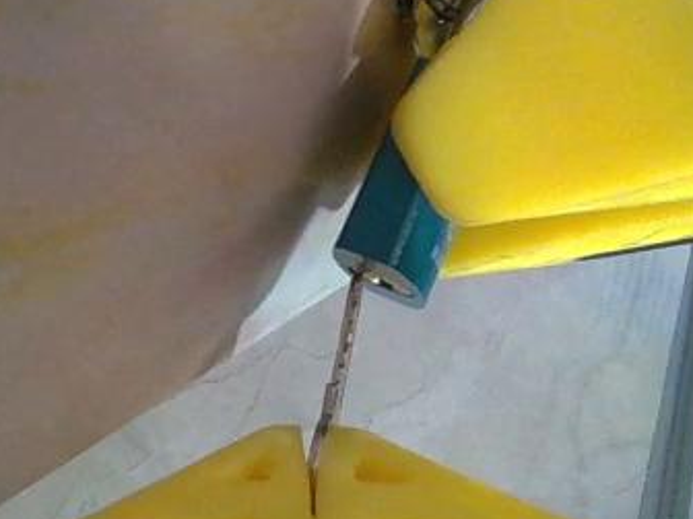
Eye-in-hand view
the padlock at pixel [392, 239] camera depth	0.088 meters
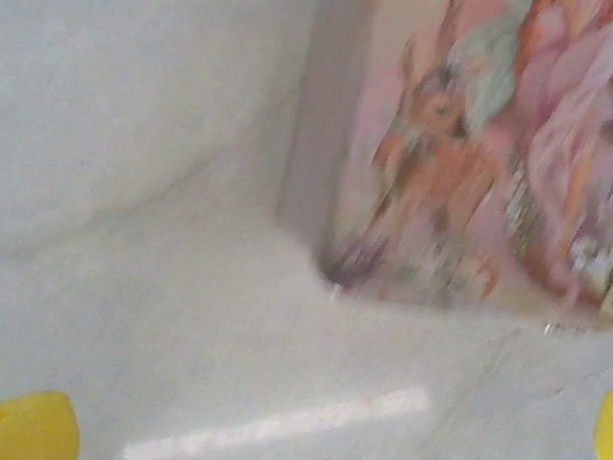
the box at pixel [538, 102] camera depth	0.177 meters
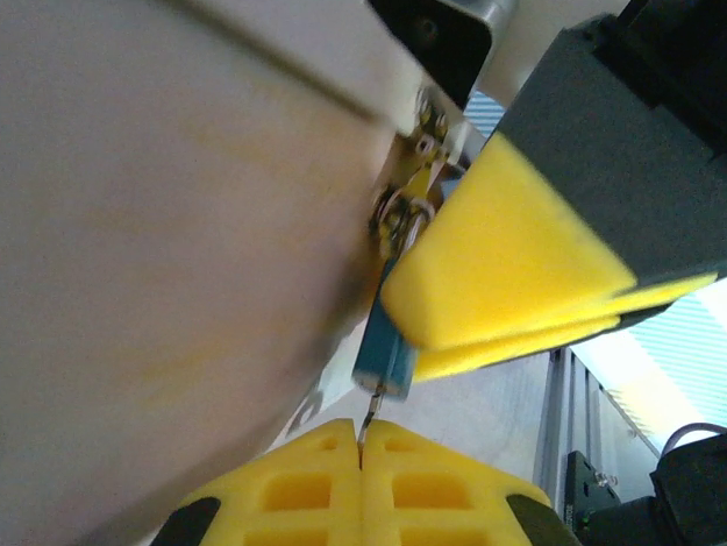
the surface at [683, 35] camera depth	0.098 meters
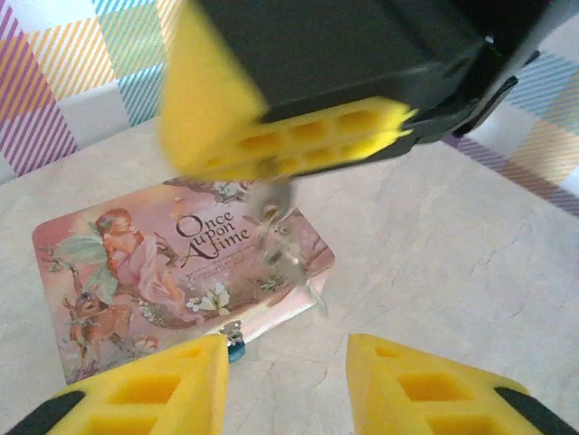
the surface at [112, 260] camera depth	0.323 meters
